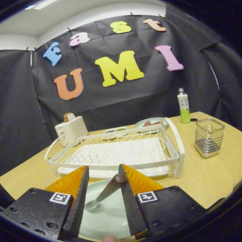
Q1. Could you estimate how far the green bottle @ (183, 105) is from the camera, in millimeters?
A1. That's 525 mm.

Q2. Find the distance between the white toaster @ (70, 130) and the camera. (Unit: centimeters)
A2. 55.8 cm.

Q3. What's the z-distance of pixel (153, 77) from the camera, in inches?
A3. 31.1 in or so.

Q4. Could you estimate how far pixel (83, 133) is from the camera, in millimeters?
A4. It's about 691 mm away.

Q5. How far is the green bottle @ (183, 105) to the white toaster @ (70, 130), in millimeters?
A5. About 650 mm.

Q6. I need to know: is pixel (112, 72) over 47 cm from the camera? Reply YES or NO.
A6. YES

